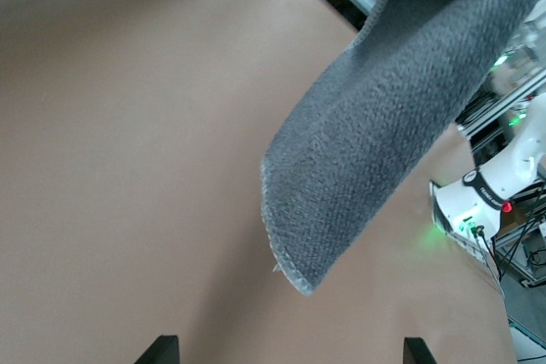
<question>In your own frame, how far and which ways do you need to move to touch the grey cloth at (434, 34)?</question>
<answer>2.1 in to the right / 4.9 in up / 0.8 in back</answer>
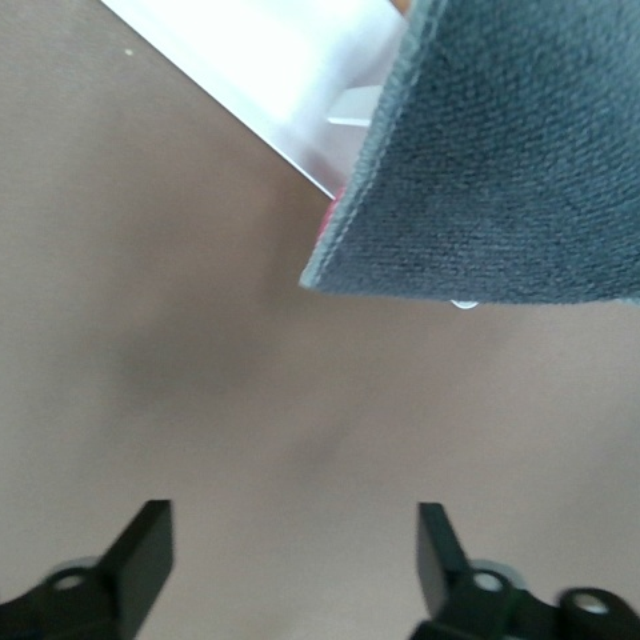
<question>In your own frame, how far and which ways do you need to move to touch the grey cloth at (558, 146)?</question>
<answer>2.2 in to the right / 4.1 in up / 2.0 in back</answer>
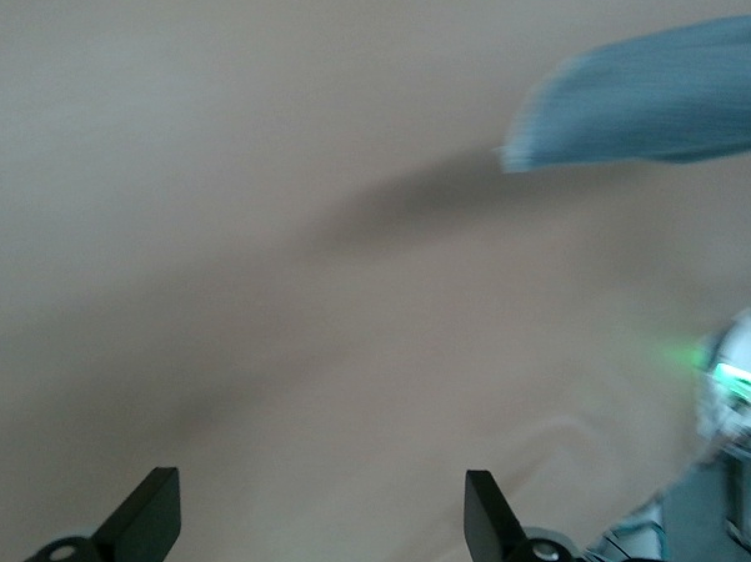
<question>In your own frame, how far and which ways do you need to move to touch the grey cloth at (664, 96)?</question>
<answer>5.6 in to the right / 5.7 in up / 2.1 in forward</answer>
